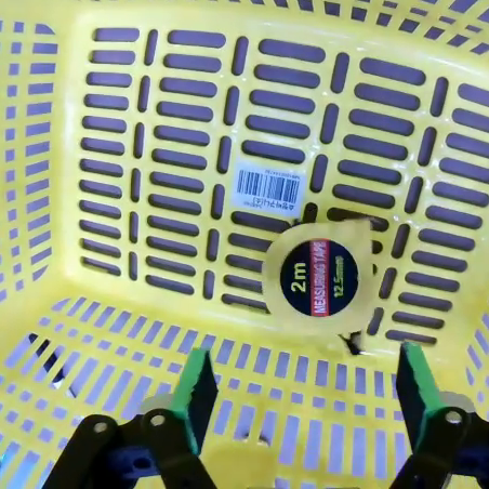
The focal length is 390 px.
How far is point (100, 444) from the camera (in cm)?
8.0
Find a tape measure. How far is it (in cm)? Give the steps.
Pixel: (319, 276)
Edge pixels: (263, 283), (371, 275)
Size in pixels = √((371 − 263)² + (283 − 275)²) = 108 px
Physical size ≈ 5.8 cm
Depth = focal length × physical size ÷ size in pixels = 390 × 5.8 ÷ 108 = 20.9 cm
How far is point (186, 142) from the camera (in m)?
0.211
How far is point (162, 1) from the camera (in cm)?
17.3
